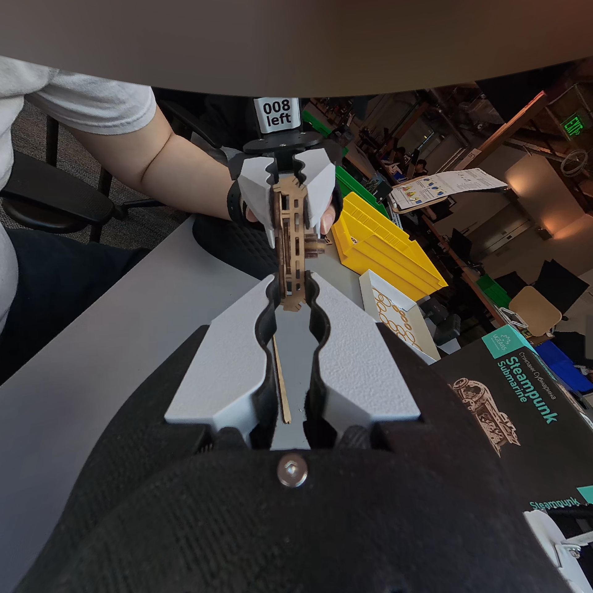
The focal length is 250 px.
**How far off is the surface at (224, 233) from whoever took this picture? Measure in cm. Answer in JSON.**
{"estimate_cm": 35.5}

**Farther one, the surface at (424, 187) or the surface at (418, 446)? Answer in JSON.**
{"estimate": "surface at (424, 187)"}

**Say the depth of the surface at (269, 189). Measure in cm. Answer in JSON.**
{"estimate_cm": 14.5}

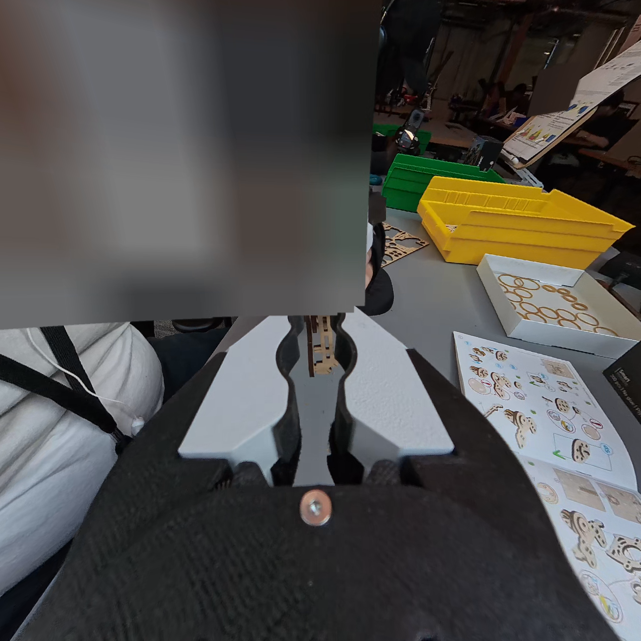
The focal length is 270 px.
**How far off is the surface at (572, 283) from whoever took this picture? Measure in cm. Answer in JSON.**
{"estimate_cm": 47.8}

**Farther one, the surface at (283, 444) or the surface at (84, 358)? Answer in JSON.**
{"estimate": "surface at (84, 358)"}

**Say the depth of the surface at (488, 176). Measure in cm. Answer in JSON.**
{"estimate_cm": 78.5}

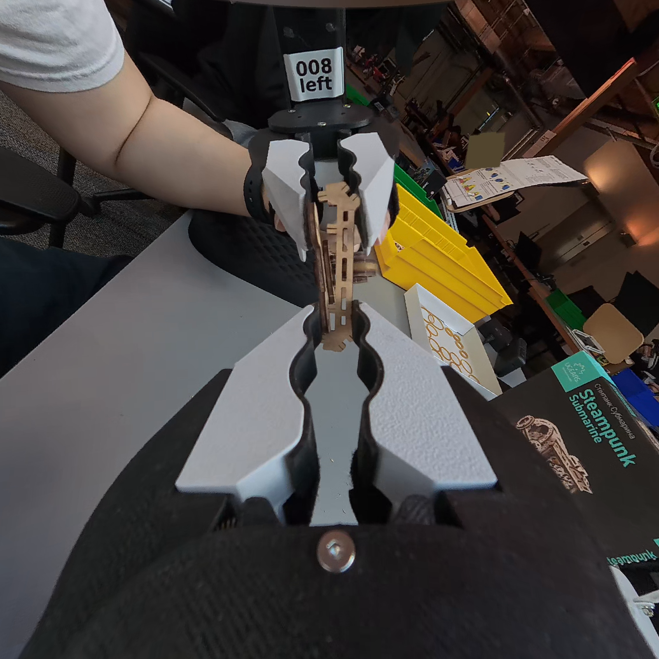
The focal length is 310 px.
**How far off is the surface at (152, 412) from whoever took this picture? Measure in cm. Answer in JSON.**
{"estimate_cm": 21.1}

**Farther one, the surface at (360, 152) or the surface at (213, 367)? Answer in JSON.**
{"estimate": "surface at (213, 367)"}

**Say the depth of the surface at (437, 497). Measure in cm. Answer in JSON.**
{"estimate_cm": 6.1}

